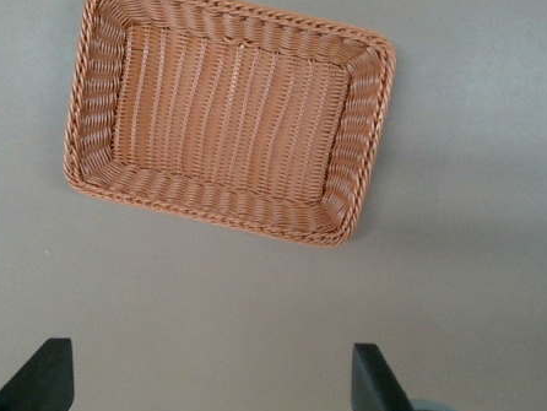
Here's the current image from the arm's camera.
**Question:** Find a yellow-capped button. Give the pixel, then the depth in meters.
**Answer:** I can't tell, because I don't see any yellow-capped button.

